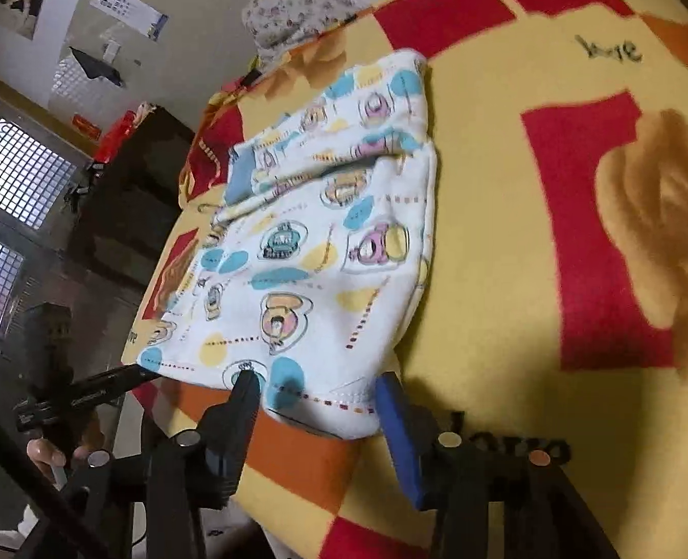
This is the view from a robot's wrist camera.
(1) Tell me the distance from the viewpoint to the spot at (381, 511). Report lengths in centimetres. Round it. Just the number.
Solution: 11
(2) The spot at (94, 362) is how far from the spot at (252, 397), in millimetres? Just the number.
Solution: 2471
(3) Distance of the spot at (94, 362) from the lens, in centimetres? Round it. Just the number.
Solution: 171
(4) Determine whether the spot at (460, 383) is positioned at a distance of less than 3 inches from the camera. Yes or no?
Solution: no
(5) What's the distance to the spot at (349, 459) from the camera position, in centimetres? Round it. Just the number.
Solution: 13
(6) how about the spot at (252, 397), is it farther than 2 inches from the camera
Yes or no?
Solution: yes
